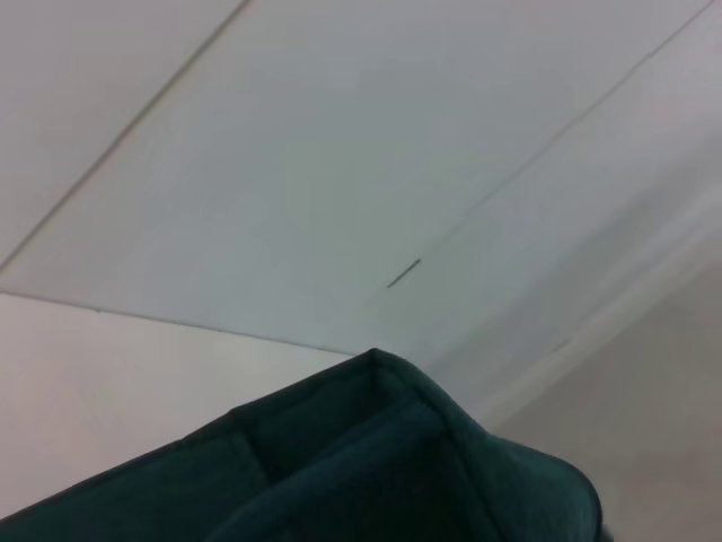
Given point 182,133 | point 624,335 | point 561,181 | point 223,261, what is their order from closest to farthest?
point 182,133, point 223,261, point 561,181, point 624,335

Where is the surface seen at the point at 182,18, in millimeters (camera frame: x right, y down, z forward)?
(-83, -123, 334)

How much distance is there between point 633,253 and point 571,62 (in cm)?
63.7

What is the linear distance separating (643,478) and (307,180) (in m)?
1.368

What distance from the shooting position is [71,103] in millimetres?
339

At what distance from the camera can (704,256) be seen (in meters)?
1.453

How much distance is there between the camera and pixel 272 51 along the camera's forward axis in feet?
1.243

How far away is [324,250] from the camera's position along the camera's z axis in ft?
1.902

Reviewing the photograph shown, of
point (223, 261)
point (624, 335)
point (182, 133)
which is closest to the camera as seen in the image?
point (182, 133)

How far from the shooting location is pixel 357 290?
26.62 inches

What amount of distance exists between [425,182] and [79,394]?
1.036 feet

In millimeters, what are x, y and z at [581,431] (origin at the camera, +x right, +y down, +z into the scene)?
(531, 368, 1612)

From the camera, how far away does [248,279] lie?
1.822 feet

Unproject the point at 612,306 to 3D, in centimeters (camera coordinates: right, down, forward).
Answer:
(50.1, 6.3, 133.9)

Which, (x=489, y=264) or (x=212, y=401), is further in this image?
(x=489, y=264)

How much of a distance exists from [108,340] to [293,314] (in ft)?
0.684

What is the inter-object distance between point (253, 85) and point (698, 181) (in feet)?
2.643

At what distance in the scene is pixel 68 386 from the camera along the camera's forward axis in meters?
0.409

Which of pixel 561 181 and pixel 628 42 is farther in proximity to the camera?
pixel 561 181

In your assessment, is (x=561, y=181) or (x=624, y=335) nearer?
(x=561, y=181)

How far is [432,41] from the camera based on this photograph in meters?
0.440

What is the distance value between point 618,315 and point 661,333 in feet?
0.729

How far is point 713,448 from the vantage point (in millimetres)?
1523
